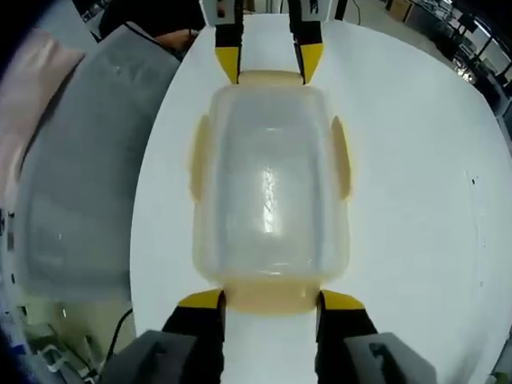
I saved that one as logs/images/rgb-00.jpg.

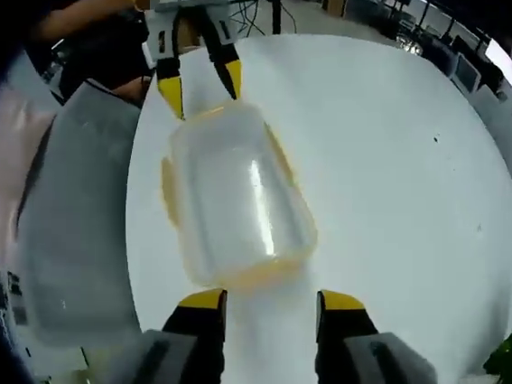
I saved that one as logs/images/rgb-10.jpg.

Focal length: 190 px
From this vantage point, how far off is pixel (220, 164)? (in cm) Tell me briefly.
Estimated at 25.7 centimetres.

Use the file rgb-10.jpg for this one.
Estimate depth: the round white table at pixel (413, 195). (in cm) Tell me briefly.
I'd estimate 21.4 centimetres.

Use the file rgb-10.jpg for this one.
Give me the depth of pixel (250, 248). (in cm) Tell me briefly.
20.9 centimetres from the camera.

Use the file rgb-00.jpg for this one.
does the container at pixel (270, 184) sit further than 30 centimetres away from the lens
No

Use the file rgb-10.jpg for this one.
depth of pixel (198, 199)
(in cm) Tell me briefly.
About 23.9 centimetres.

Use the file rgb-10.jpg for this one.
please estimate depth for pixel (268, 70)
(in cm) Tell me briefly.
Pixel (268, 70) sits about 34.8 centimetres away.

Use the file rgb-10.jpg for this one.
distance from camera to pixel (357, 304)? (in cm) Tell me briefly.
It's 7.8 centimetres away.

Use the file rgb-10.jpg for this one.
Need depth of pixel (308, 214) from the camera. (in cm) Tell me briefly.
Estimated at 21.9 centimetres.

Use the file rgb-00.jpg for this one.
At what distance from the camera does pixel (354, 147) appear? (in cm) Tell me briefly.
Around 21.7 centimetres.

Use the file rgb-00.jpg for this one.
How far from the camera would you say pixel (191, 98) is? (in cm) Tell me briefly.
It's about 26.2 centimetres away.

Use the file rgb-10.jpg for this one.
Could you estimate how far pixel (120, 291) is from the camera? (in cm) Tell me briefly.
Roughly 20.7 centimetres from the viewpoint.

